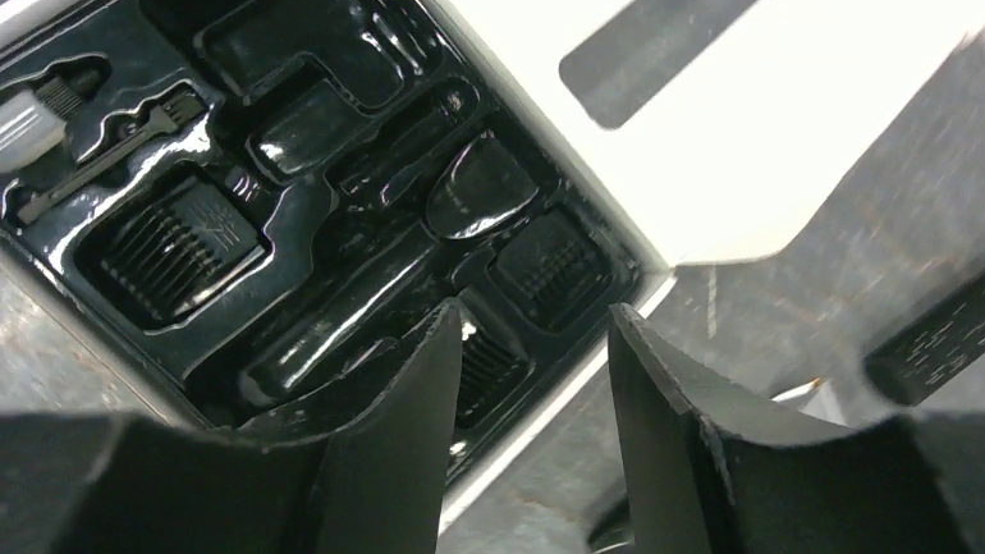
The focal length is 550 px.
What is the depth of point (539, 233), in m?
0.274
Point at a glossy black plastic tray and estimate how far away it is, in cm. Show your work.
Position in the image: (296, 186)
Opposite edges: (92, 0), (508, 428)
Size in pixels = √((508 - 92)² + (428 - 0)²) = 597 px
Real size ≈ 25.1 cm
Distance = focal length · real size / size in pixels = 550 · 25.1 / 597 = 23.1 cm
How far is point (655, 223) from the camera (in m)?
0.276
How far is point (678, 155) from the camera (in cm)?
28.3
